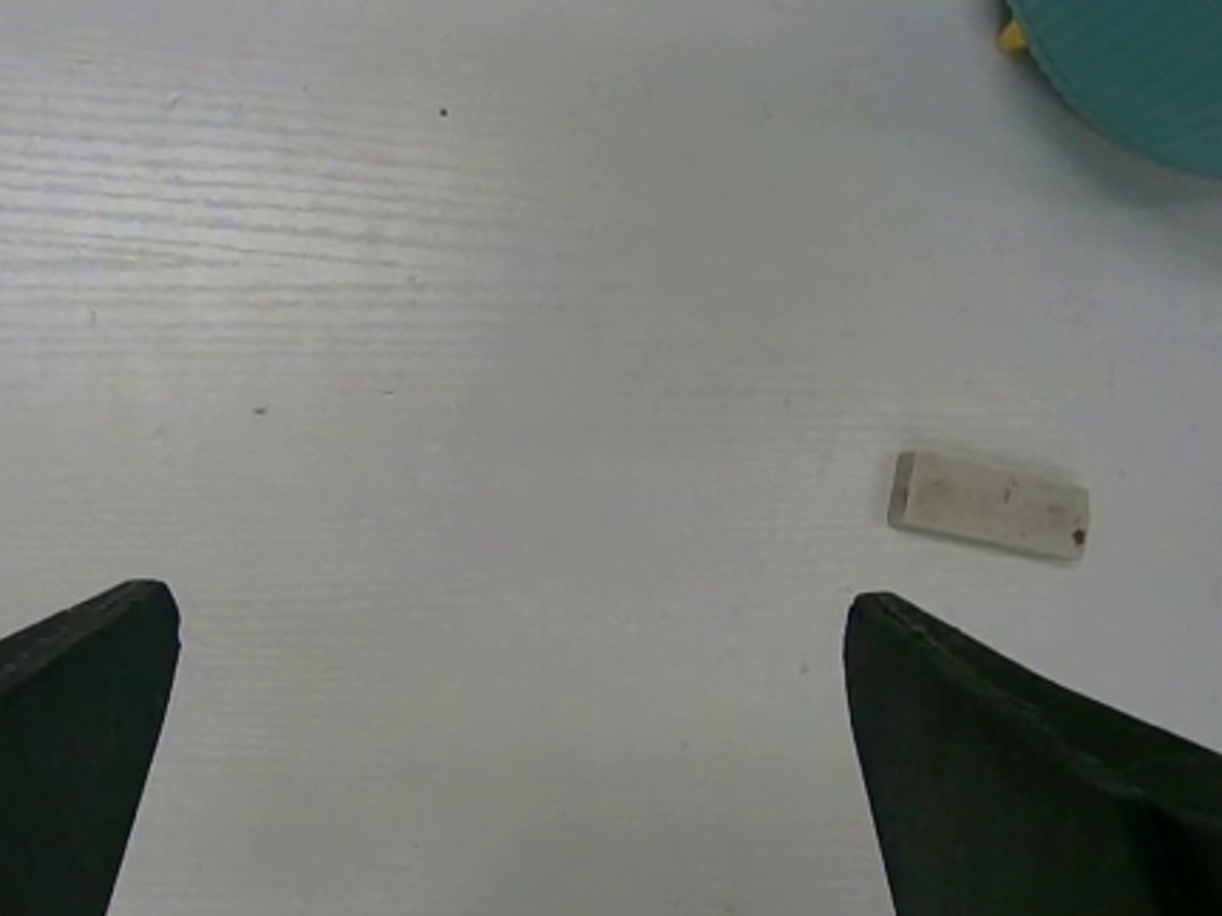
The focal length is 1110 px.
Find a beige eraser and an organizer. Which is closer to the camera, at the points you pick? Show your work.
Beige eraser: pixel (988, 503), depth ≈ 30.4 cm
Organizer: pixel (1124, 12), depth ≈ 26.3 cm
Compare the depths: 26.3 < 30.4
Closer: organizer
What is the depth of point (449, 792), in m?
0.29
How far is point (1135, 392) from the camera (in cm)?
32.1
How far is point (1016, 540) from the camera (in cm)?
30.5
